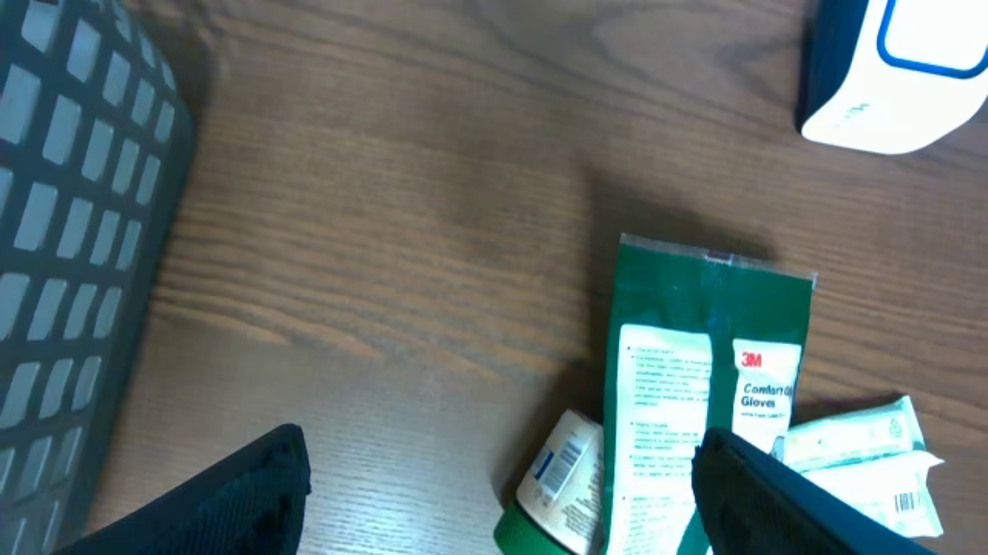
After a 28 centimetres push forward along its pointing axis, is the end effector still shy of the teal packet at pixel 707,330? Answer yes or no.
no
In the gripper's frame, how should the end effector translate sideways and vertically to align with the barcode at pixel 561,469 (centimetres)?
3 centimetres right / 13 centimetres down
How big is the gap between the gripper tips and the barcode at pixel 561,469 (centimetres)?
roughly 18 centimetres
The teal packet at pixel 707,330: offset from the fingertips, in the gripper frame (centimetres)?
11 centimetres right / 7 centimetres down / 15 centimetres forward
